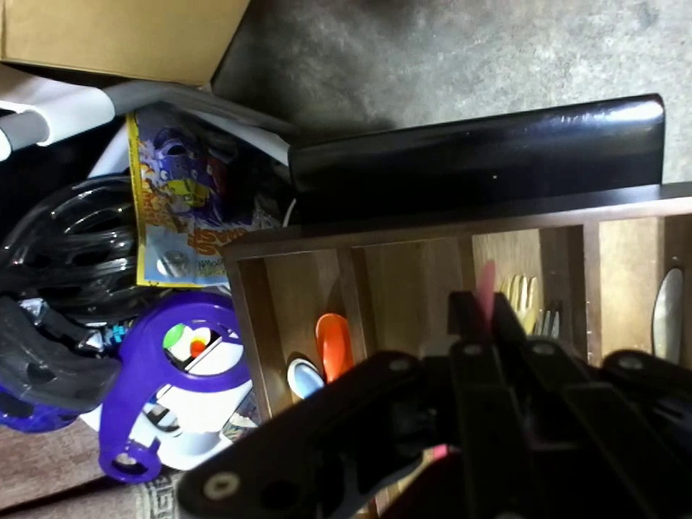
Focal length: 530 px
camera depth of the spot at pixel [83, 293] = 0.77 m
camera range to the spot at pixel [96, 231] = 0.78 m
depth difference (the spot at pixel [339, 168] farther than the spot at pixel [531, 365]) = 0.22 m
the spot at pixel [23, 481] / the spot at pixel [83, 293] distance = 0.39 m
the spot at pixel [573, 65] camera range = 0.91 m
